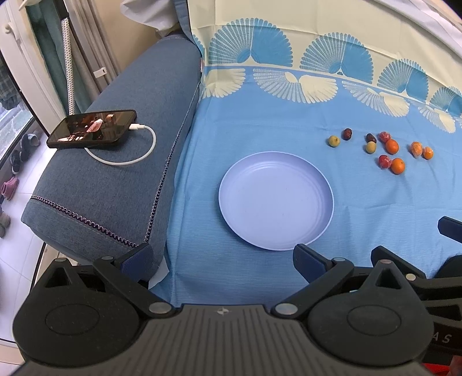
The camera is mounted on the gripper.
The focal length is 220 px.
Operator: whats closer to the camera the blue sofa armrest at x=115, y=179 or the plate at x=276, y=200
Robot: Should be the blue sofa armrest.
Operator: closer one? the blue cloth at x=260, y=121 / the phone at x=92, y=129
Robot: The phone is closer.
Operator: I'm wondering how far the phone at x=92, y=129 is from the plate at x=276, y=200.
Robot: I'd say 331 millimeters.
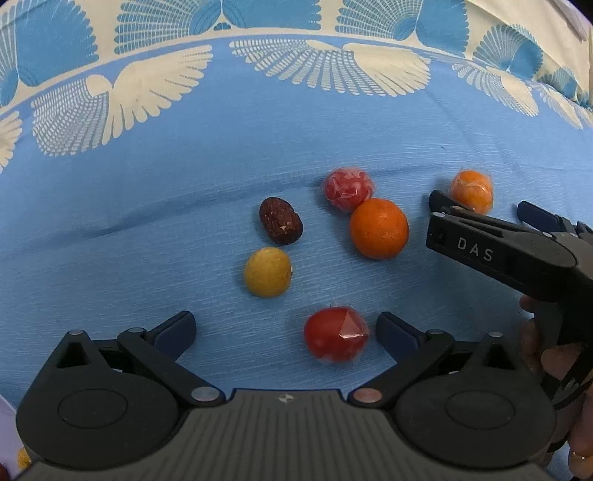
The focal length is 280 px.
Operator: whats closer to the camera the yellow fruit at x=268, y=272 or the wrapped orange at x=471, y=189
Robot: Should be the yellow fruit.
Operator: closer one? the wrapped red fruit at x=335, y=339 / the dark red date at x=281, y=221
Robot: The wrapped red fruit is closer.
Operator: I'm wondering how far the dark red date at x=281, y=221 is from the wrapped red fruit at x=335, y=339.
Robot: I'd say 75 millimeters.
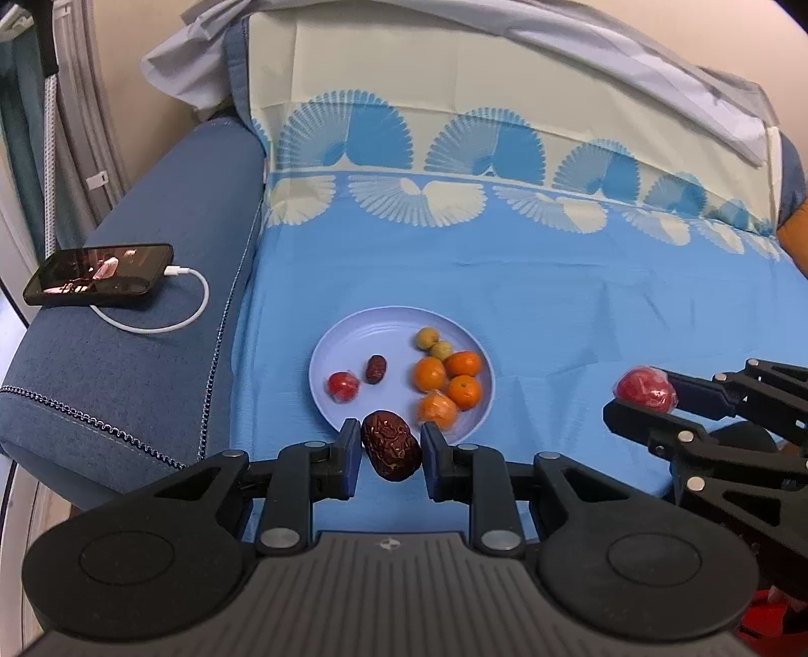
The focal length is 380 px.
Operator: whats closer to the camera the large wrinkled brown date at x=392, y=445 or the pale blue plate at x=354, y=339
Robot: Should be the large wrinkled brown date.
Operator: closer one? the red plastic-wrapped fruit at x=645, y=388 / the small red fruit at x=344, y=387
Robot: The red plastic-wrapped fruit is closer.
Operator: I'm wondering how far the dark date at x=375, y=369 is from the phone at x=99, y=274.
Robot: I'd say 303 millimeters.
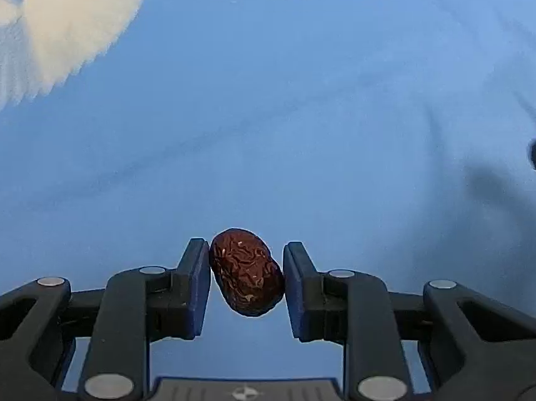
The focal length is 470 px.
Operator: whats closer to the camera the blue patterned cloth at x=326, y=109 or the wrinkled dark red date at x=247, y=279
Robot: Should be the wrinkled dark red date.
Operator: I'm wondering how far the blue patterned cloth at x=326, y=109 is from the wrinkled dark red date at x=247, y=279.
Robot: I'd say 226 millimeters.
